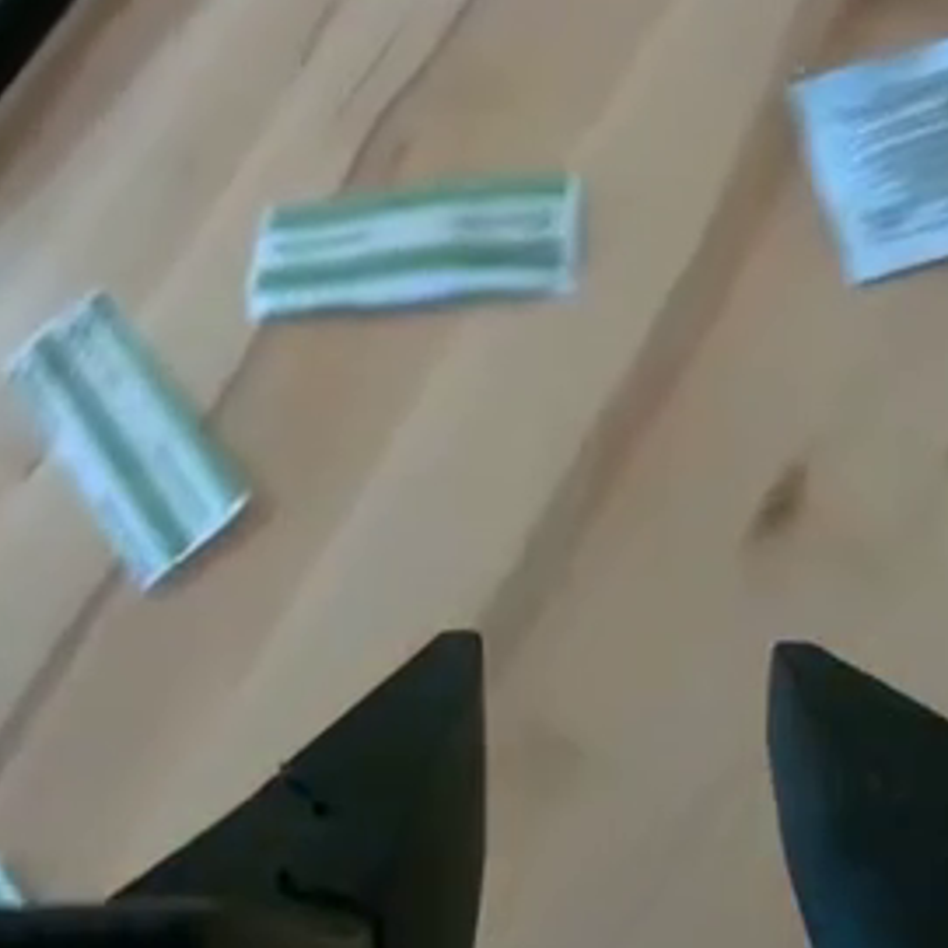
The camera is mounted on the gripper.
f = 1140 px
Prompt: What does the green-and-white strip at [131, 446] measure across? Round it.
Response: Somewhere near 4 cm.

